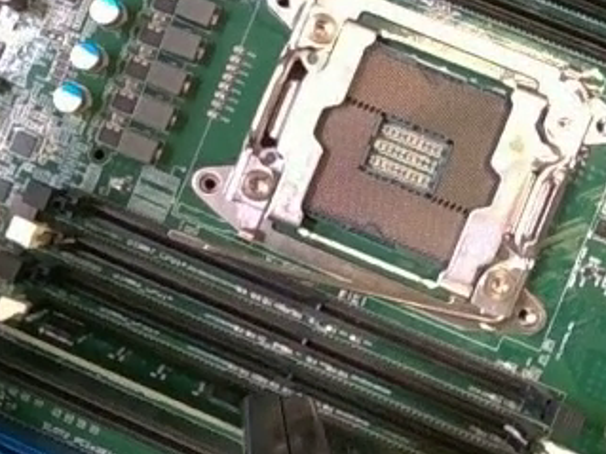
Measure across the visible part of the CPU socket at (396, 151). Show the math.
Physical span ≈ 8.3 cm
Endpoints: (265, 98), (552, 215)
Span in pixels = √((552 − 265)² + (215 − 98)²) = 310 px
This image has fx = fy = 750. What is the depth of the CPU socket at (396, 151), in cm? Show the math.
Distance from the camera = focal length × physical span ÷ span in pixels = 750 × 8.3 ÷ 310 = 20.1 cm
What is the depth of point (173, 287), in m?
0.21
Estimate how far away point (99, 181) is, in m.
0.21
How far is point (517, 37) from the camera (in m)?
0.21
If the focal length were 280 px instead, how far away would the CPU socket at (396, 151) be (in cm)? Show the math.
Distance from the camera = focal length × physical span ÷ span in pixels = 280 × 8.3 ÷ 310 = 7.5 cm
